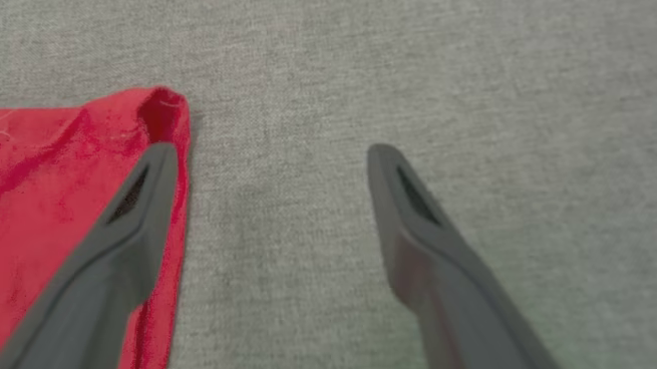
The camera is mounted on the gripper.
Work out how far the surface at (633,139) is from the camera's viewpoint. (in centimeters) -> Approximately 14.6 cm.
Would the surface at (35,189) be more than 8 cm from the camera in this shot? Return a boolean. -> True
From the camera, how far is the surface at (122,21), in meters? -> 0.177 m or so.
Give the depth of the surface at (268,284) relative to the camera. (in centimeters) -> Close to 13.6 cm.
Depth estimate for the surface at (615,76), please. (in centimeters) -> It's about 15.3 cm away.
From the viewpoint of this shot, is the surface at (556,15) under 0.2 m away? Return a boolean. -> True
